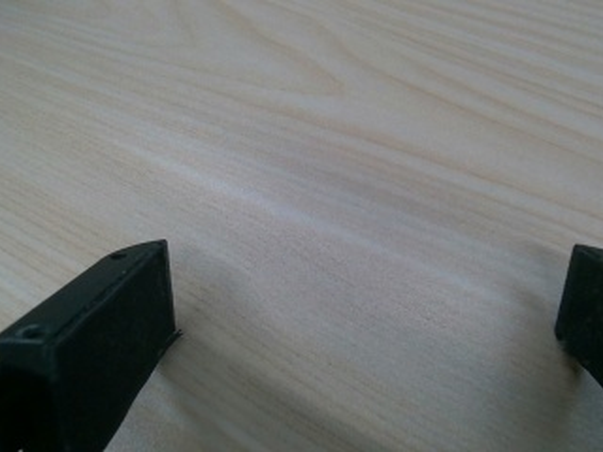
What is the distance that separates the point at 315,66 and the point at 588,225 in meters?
0.097

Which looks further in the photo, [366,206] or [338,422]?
[366,206]

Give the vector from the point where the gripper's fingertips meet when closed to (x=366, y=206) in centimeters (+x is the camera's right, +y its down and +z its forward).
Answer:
(0.3, -1.2, 0.2)

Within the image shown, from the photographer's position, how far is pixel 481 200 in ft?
0.372

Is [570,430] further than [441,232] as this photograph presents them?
No

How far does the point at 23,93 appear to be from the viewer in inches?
5.47

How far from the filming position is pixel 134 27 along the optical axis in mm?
152

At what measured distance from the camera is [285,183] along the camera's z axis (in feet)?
0.389

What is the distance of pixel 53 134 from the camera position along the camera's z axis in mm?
130

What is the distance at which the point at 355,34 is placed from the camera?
146mm

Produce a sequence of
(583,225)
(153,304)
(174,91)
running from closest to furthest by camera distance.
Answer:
(153,304), (583,225), (174,91)

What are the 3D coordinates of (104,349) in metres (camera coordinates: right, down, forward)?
(-0.030, 0.019, 0.064)

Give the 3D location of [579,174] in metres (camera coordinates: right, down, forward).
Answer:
(0.082, -0.015, 0.116)

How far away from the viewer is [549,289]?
101mm

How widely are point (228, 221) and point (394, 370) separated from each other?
58 millimetres

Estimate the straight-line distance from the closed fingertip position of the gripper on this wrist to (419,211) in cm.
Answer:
2.1

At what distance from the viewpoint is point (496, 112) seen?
0.128m

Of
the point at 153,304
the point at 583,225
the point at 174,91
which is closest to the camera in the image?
the point at 153,304

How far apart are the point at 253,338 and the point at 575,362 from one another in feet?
0.252

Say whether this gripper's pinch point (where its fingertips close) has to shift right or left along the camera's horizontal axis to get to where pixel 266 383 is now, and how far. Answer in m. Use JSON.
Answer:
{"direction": "left", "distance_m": 0.023}

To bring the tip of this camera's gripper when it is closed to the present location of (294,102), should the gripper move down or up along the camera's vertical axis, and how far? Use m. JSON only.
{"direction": "up", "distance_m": 0.046}

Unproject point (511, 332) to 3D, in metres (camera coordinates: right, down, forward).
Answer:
(0.051, 0.026, 0.097)

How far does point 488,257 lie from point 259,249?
0.200ft

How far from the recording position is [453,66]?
0.138 meters

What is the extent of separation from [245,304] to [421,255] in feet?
0.154

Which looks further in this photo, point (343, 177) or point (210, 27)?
point (210, 27)
